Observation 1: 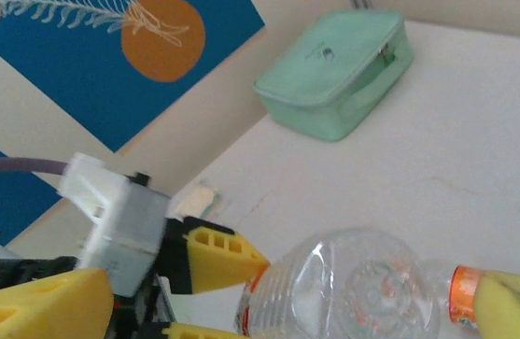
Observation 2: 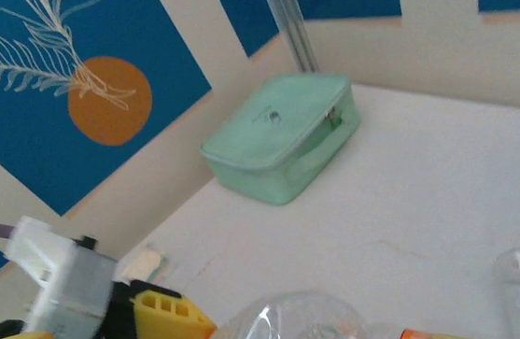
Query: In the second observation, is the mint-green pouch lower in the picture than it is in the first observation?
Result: yes
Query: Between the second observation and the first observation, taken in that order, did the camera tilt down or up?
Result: down
